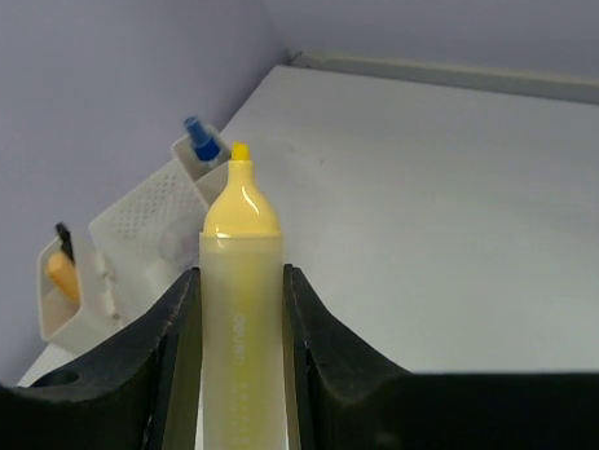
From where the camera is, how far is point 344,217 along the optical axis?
0.524m

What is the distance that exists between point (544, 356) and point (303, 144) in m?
0.348

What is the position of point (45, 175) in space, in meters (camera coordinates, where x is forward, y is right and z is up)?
(0.549, -0.283, 0.056)

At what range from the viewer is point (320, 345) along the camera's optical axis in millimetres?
90

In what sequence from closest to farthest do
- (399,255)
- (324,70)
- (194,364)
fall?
(194,364)
(399,255)
(324,70)

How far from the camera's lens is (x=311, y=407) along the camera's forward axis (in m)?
0.062

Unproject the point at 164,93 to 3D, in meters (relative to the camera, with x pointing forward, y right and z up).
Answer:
(0.634, -0.170, 0.166)

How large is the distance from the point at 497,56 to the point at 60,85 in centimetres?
47.5

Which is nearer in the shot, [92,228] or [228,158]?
[228,158]

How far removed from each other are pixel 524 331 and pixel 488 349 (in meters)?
0.030

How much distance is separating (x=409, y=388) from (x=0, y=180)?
0.581 meters

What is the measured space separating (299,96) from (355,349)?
0.616 m

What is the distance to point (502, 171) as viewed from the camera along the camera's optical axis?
0.482 meters

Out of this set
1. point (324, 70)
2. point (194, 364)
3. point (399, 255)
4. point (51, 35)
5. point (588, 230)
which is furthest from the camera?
point (324, 70)

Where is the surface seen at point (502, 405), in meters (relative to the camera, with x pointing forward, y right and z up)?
(0.034, 0.013, -0.012)

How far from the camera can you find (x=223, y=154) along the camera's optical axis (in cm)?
45.4

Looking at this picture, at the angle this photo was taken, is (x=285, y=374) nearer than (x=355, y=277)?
Yes

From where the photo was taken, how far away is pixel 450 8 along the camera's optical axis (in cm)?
54.5

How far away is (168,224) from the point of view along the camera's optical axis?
1.867 ft

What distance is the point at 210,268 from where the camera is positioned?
0.138 m

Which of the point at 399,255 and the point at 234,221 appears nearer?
the point at 234,221

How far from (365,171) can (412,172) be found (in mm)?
51

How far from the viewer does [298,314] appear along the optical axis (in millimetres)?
107
